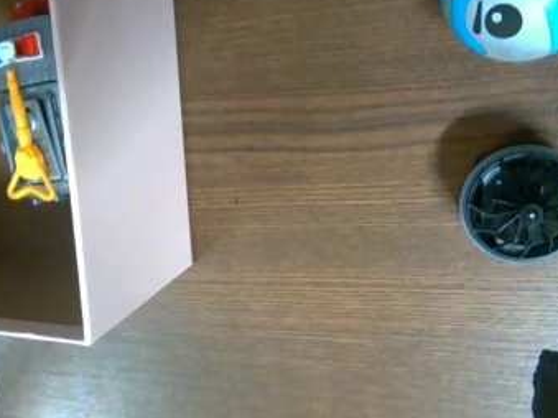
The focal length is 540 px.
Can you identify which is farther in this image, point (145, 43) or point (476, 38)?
point (145, 43)

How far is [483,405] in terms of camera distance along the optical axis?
28.6 cm

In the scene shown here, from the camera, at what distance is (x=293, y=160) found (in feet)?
0.920

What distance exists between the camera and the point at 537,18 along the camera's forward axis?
19.0cm

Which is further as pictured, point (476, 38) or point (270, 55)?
point (270, 55)

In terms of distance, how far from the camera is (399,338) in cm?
28.9

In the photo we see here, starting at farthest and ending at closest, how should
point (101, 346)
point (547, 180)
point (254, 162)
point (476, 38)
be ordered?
point (101, 346) > point (254, 162) > point (547, 180) > point (476, 38)

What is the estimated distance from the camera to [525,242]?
23.6 cm

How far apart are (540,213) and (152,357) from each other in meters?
0.234

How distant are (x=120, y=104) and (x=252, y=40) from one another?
0.256ft

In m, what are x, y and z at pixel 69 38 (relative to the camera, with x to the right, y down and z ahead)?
(-0.082, -0.067, 0.203)

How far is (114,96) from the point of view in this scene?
0.231m

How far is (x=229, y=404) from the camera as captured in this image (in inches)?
12.82

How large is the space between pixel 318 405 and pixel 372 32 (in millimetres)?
206

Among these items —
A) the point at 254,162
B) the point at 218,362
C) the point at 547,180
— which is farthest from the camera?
the point at 218,362

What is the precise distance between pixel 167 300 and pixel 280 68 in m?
0.152

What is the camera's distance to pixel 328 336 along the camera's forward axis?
0.299 metres

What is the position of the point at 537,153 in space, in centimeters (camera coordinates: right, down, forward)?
(10.8, -2.3, 22.9)

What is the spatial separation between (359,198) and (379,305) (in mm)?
59

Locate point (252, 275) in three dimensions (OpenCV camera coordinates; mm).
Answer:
(-15, 37, 302)

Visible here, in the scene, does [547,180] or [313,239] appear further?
[313,239]

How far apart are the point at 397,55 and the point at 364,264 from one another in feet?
0.350

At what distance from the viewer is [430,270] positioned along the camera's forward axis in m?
0.276
